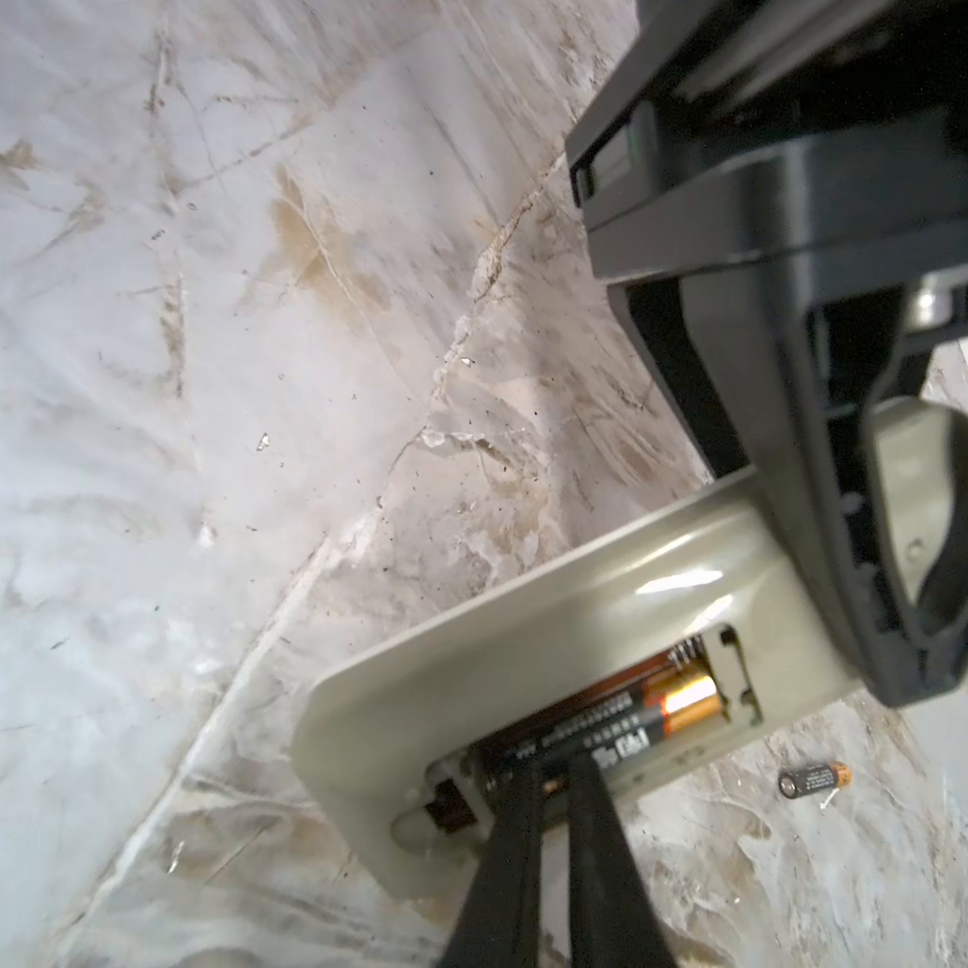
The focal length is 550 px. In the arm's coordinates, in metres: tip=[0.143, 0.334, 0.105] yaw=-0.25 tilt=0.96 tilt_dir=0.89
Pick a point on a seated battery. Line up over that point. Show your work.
Seated battery: at (632, 720)
Going straight down, the gripper lands at: (395, 752)
Gap right in the image ≈ 0.010 m
Gap up in the image ≈ 0.011 m
Image right, in the arm's axes = (cos(yaw), sin(yaw)) = (cos(-0.25), sin(-0.25)) = (0.969, -0.247)
Image up, in the arm's axes = (-sin(yaw), cos(yaw)) = (0.247, 0.969)
Move = gap right * image right + gap up * image up = 0.010 * (0.969, -0.247) + 0.011 * (0.247, 0.969) = (0.012, 0.008) m
New position = tip + move = (0.143, 0.334) + (0.012, 0.008) = (0.155, 0.342) m
Length of the move = sqrt(0.012^2 + 0.008^2) = 0.014 m
Lined up before moving (within 0.02 m)? 0.014 < 0.02, so yes
